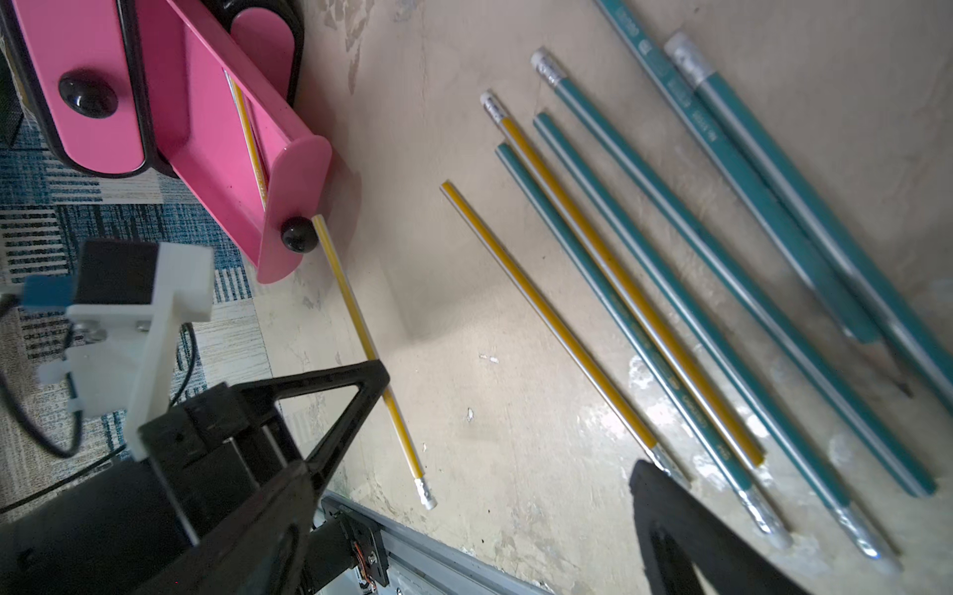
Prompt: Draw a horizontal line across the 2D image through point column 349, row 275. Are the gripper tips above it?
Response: nope

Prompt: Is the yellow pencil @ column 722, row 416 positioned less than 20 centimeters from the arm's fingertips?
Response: yep

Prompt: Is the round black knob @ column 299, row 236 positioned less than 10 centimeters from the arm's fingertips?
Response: nope

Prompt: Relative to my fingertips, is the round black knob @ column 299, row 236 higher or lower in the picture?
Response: higher

